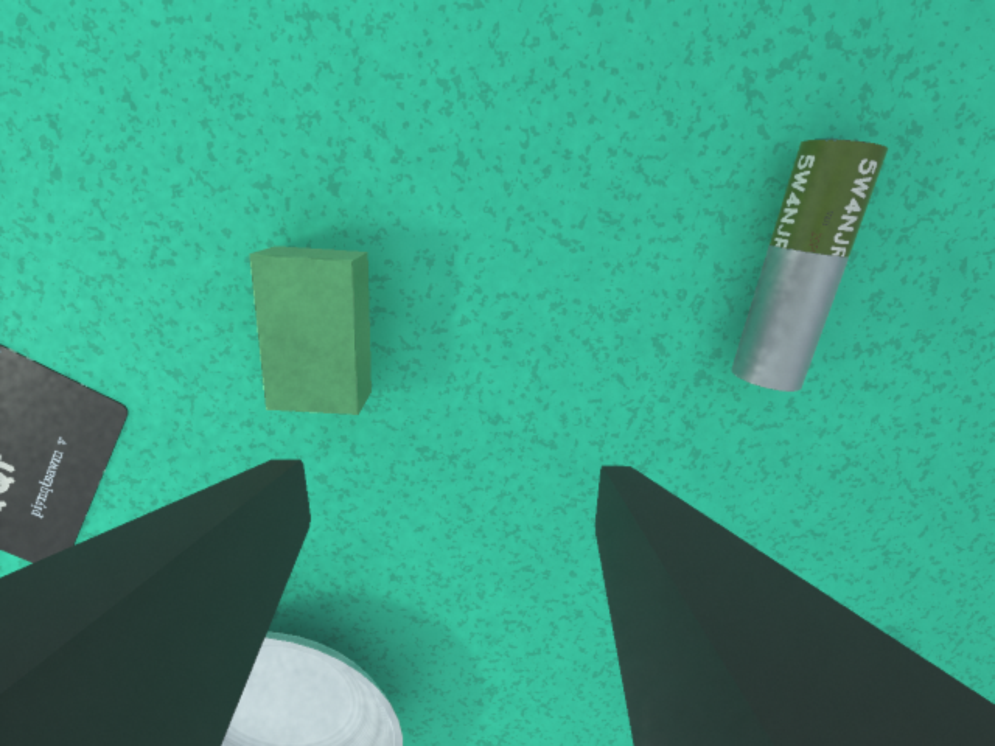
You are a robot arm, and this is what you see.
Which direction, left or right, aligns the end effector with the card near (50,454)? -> The side of the gripper that the card near (50,454) is on is the left.
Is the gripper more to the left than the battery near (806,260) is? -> Yes
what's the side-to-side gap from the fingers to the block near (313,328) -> I need to move sideways to line up with the block near (313,328), and the move is 1.8 in left.
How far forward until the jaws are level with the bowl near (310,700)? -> To be level with the bowl near (310,700), the gripper must still advance 2.5 in.
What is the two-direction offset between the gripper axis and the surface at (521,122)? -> Depth aside, aligning with the surface at (521,122) needs a move of 0.6 in right and 3.1 in up.
